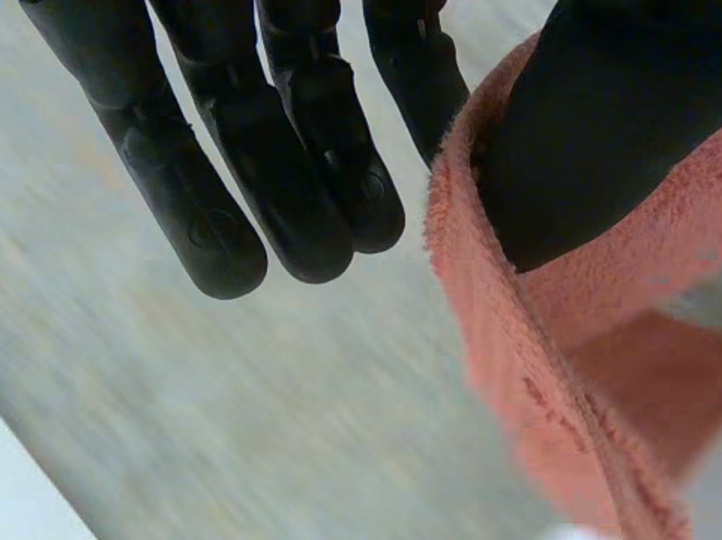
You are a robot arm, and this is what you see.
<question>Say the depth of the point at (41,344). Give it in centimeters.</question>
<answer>57.7</answer>
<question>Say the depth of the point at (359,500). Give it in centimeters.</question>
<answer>56.2</answer>
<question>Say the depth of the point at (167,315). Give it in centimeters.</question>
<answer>58.2</answer>
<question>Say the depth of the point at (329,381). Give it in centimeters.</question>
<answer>57.6</answer>
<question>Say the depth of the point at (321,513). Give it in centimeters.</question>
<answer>56.0</answer>
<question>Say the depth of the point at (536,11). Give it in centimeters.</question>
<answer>62.9</answer>
